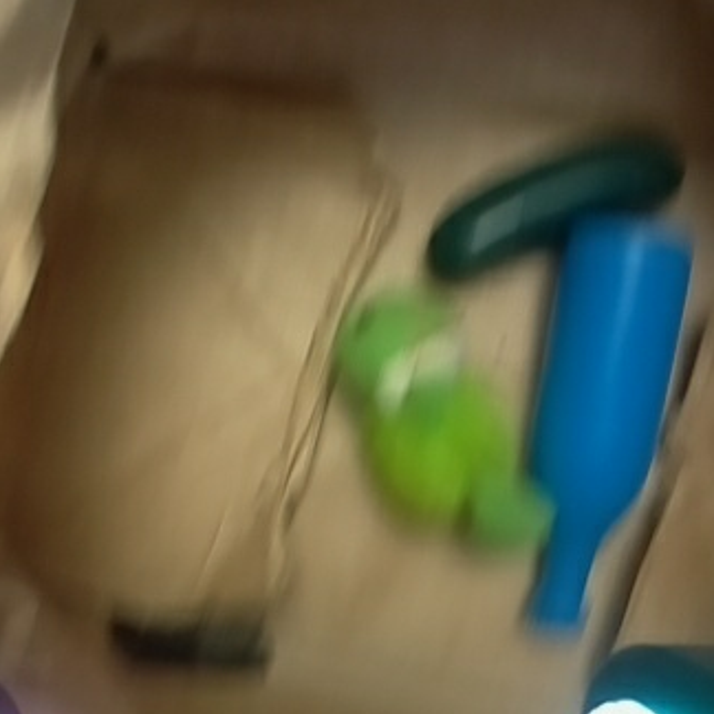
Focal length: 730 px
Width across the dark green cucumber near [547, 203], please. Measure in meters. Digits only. 0.023
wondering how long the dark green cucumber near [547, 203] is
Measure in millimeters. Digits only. 70
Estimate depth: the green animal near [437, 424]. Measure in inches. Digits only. 7.1
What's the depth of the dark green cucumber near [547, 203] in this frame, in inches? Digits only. 7.5
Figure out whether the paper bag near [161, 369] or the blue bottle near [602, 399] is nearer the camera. blue bottle
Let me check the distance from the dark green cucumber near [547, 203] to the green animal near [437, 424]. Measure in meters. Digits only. 0.068
